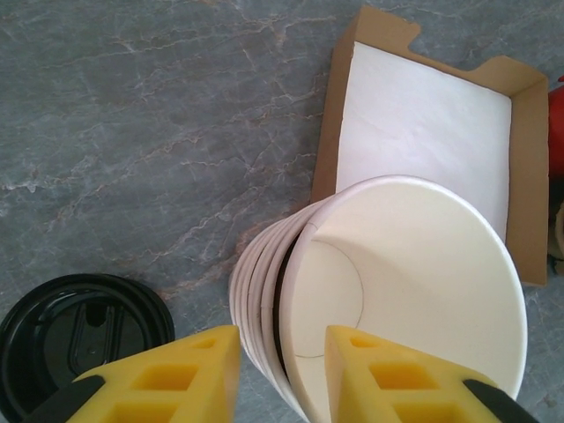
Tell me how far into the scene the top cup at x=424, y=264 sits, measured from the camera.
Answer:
approximately 0.148 metres
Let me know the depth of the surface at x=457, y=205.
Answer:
approximately 0.116 metres
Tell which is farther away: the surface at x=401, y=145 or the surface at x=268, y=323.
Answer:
the surface at x=401, y=145
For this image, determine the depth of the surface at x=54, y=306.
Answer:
approximately 0.204 metres
